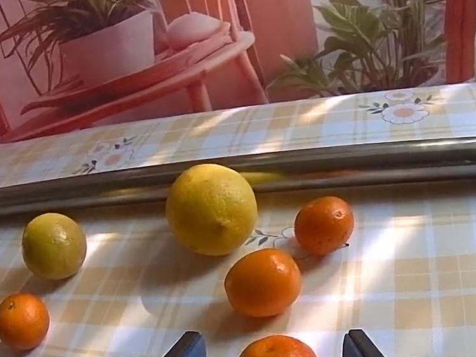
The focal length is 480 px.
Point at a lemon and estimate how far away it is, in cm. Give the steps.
Position in the image: (211, 206)
Opposite edges: (170, 189), (252, 230)
Size in pixels = √((252 − 170)² + (230 − 189)²) = 92 px
Real size ≈ 5.5 cm
Distance from the camera = focal length × real size ÷ size in pixels = 480 × 5.5 ÷ 92 = 28.7 cm
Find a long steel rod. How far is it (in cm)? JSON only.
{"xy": [419, 160], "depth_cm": 29.6}
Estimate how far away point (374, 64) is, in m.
0.846
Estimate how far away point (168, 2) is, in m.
0.636
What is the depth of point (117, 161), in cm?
43.5
